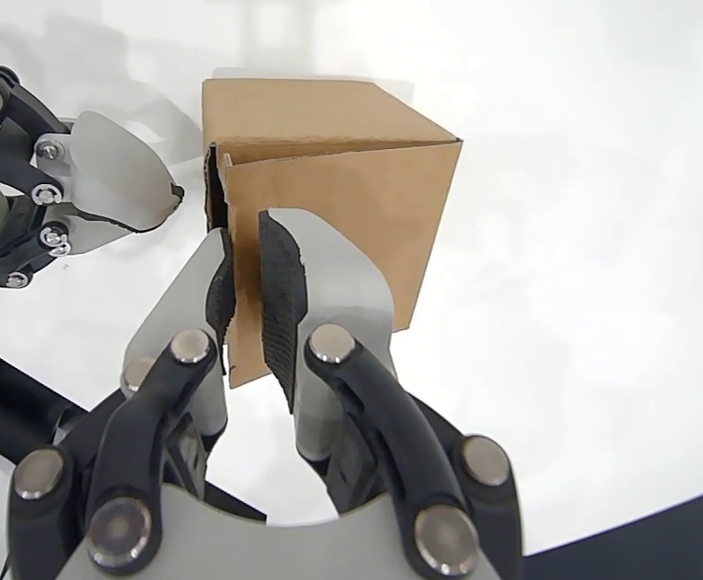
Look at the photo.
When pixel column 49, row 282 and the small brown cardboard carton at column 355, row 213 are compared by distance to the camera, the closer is the small brown cardboard carton at column 355, row 213.
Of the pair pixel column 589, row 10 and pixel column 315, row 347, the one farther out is pixel column 589, row 10.
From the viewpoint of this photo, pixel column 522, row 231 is 0.24 m away.
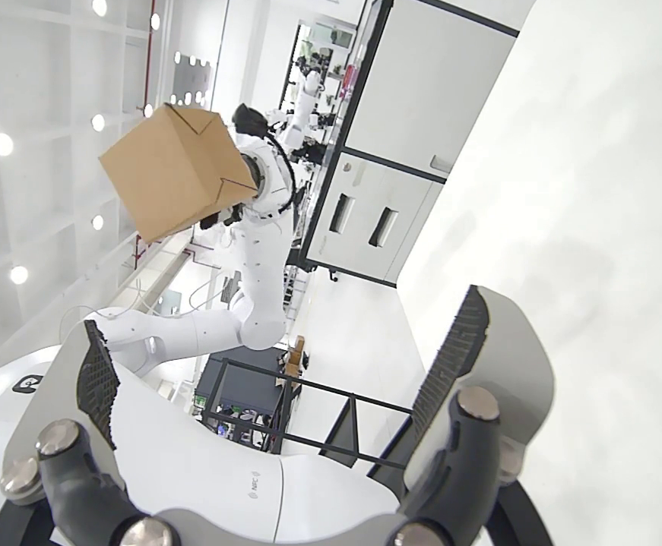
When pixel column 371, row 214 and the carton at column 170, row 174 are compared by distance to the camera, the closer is the carton at column 170, row 174.
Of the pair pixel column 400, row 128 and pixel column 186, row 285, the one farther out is pixel column 186, row 285.
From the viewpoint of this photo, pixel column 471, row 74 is 0.96 m away.
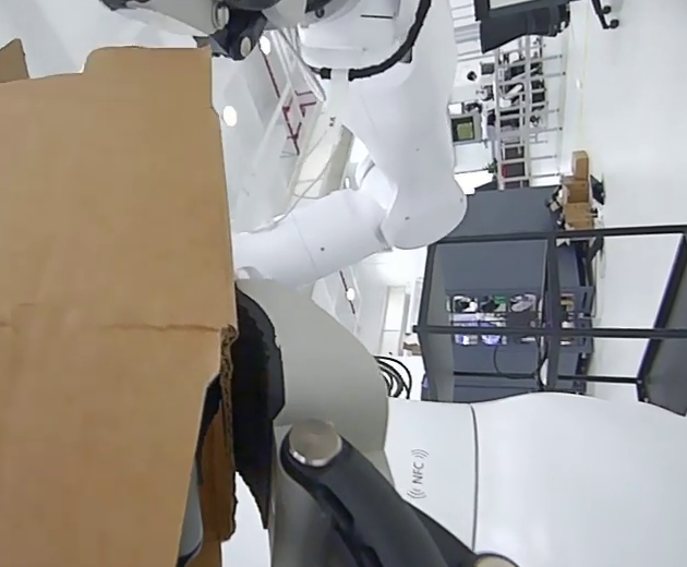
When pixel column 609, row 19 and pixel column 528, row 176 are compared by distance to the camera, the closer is pixel column 609, row 19.
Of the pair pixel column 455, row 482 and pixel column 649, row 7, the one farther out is pixel column 649, row 7.
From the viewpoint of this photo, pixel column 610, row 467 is 0.37 m away.
